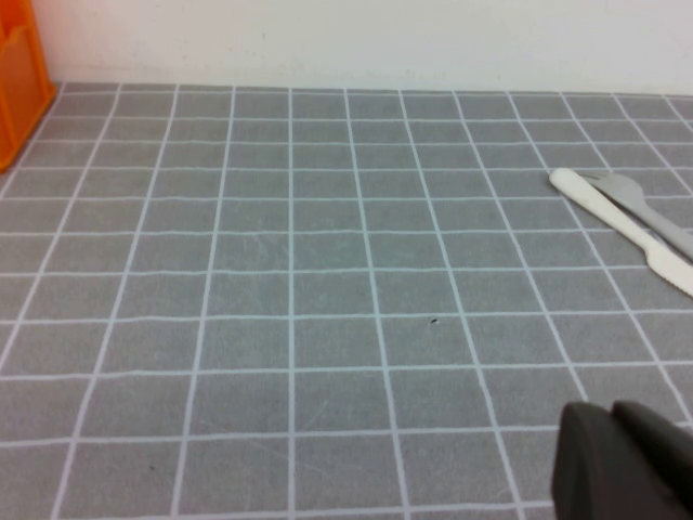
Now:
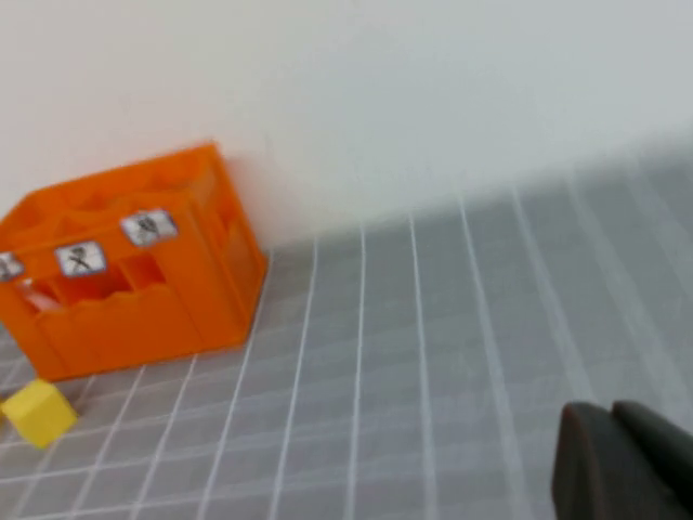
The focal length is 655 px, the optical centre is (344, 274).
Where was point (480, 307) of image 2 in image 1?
[286, 188]
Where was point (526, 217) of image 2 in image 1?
[352, 112]
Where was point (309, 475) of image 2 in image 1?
[53, 324]
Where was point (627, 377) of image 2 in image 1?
[410, 278]
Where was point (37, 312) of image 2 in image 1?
out of view
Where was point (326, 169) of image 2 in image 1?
[146, 0]
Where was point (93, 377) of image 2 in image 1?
out of view
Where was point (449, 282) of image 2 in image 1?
[260, 157]
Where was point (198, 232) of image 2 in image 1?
out of view
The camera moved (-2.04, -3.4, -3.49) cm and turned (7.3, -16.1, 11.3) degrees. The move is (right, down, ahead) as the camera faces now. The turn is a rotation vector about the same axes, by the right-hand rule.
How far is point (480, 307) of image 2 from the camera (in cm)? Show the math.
Match in image 1: (286, 188)
Lens distortion: small
Corrected for the turn = (286, 188) rotated by (-7.3, 16.1, -11.3) degrees = (463, 266)
Disparity in y = 266 - 307 = -41 px
Pixels from centre = 266 - 274 = -8 px
Depth = (focal length × move down - pixels from centre × move ahead) / disparity = (655 × (-3.4) - (-8) × (-3.49)) / (-41) = (-2227 - 27.92) / (-41) = -2254.92 / (-41) = 55.0 cm
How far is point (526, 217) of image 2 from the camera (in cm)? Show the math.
Match in image 1: (352, 112)
Lens distortion: small
Corrected for the turn = (352, 112) rotated by (-7.3, 16.1, -11.3) degrees = (513, 177)
Disparity in y = 177 - 217 = -40 px
Pixels from centre = 177 - 274 = -97 px
Depth = (focal length × move down - pixels from centre × move ahead) / disparity = (655 × (-3.4) - (-97) × (-3.49)) / (-40) = (-2227 - 338.53) / (-40) = -2565.53 / (-40) = 64.1 cm
